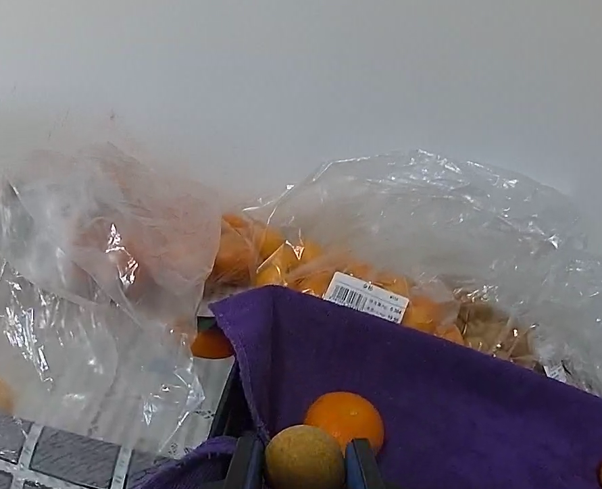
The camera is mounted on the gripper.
The spot at pixel (79,413): more than 7 centimetres from the lens or not? Answer yes or no. Answer: Yes
How far do you reckon the small round tan-brown fruit at (305,467) is from the purple towel at (478,416)? Answer in centimeters. Number only. Answer: 19.2
i need the depth for the orange at (348,416)
Answer in centimeters. Number only. Answer: 17.4
Find the distance between the orange at (348,416) and the spot at pixel (79,413). Answer in centimeters. Number only. Answer: 12.4
Please determine how far apart the spot at pixel (70,97) and the spot at pixel (367,304) are. Answer in centimeters. Number only. Answer: 32.7
Of the small round tan-brown fruit at (305,467) and the purple towel at (478,416), which sits deeper in the scene? Answer: purple towel
Is the spot at pixel (232,421) out past 8 centimetres from the camera? Answer yes or no. Answer: Yes
